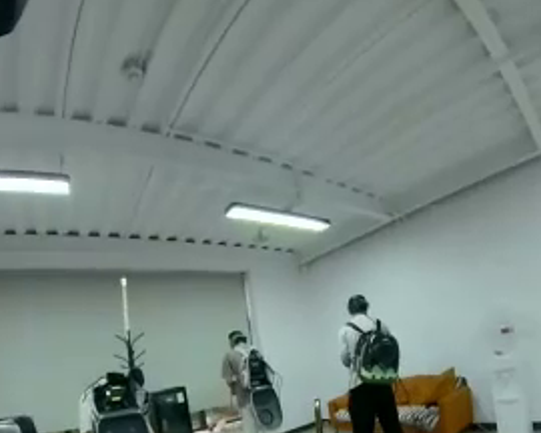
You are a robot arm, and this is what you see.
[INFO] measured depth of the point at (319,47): 5.9 ft
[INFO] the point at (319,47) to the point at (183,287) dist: 11.0 ft
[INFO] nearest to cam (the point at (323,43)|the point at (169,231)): the point at (323,43)
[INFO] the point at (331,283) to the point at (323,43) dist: 11.3 ft
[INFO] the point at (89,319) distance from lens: 11.1 ft
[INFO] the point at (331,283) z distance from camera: 14.7 ft
